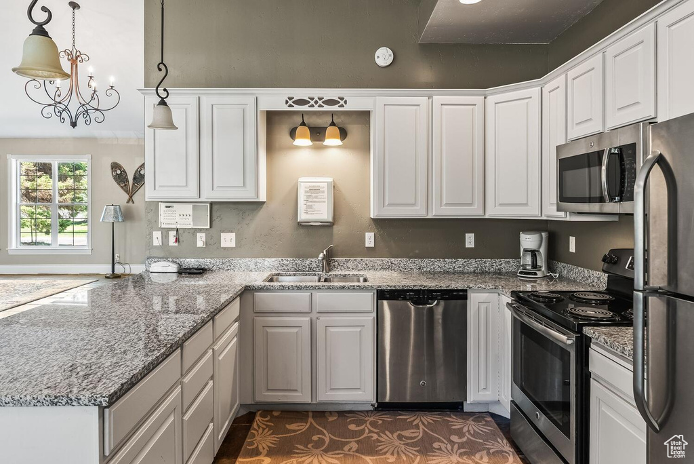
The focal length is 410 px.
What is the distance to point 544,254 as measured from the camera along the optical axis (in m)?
3.09

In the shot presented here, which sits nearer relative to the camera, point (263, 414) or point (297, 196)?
point (263, 414)

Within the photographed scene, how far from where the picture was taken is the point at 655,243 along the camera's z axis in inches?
46.3

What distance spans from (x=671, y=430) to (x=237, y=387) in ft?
7.47

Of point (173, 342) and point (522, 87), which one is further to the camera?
point (522, 87)

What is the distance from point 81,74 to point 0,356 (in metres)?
5.89

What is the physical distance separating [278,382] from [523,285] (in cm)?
179

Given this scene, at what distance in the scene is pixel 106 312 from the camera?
6.40 feet

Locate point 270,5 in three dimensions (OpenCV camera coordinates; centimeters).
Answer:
(-62, -184, 335)

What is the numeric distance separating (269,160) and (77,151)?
6.08 meters

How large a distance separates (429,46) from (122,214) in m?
6.23

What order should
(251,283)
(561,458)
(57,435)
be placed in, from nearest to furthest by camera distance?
1. (57,435)
2. (561,458)
3. (251,283)

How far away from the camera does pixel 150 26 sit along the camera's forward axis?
3326 millimetres

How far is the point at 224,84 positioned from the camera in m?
3.36

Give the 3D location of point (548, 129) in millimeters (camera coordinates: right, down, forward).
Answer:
(1378, -702, 2824)

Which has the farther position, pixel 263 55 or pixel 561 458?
pixel 263 55

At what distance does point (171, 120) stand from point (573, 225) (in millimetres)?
2847

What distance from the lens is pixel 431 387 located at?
2816 millimetres

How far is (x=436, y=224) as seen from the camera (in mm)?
3416

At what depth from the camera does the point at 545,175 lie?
2.88 meters

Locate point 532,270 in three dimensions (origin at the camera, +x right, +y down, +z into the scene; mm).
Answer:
(1382, 285, 3080)

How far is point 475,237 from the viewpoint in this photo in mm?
3426

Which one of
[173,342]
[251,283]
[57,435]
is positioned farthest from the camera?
[251,283]
